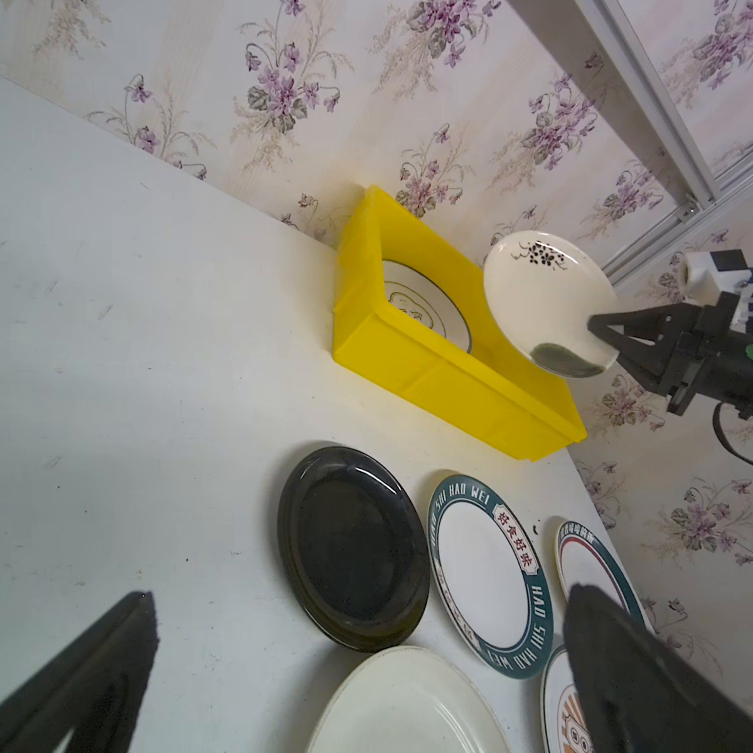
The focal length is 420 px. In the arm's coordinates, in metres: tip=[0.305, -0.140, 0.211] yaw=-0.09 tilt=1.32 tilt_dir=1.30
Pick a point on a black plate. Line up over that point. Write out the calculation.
Black plate: pixel (349, 529)
Spot straight below the gripper: (119, 736)
Error right in the image ≈ 0.128 m
Error up in the image ≈ 0.134 m
Image right, in the arm's axes = (cos(yaw), sin(yaw)) = (cos(-0.09), sin(-0.09)) = (0.996, -0.090)
Image up, in the arm's axes = (-sin(yaw), cos(yaw)) = (0.090, 0.996)
Move = error right × image right + error up × image up = 0.128 × (0.996, -0.090) + 0.134 × (0.090, 0.996) = (0.140, 0.122) m
Goal = tip + move = (0.305, -0.140) + (0.140, 0.122) = (0.445, -0.018) m
Distance to move = √(0.140² + 0.122²) = 0.186 m
Already lined up (within 0.02 m)? 0.186 ≥ 0.02, so no
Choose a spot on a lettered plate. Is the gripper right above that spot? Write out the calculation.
Lettered plate: pixel (487, 571)
Spot straight below the gripper: (119, 736)
Error right in the image ≈ 0.305 m
Error up in the image ≈ 0.143 m
Image right, in the arm's axes = (cos(yaw), sin(yaw)) = (cos(-0.09), sin(-0.09)) = (0.996, -0.090)
Image up, in the arm's axes = (-sin(yaw), cos(yaw)) = (0.090, 0.996)
Move = error right × image right + error up × image up = 0.305 × (0.996, -0.090) + 0.143 × (0.090, 0.996) = (0.317, 0.115) m
Goal = tip + move = (0.305, -0.140) + (0.317, 0.115) = (0.622, -0.025) m
Distance to move = √(0.317² + 0.115²) = 0.337 m
Lined up (within 0.02 m)? 0.337 ≥ 0.02, so no
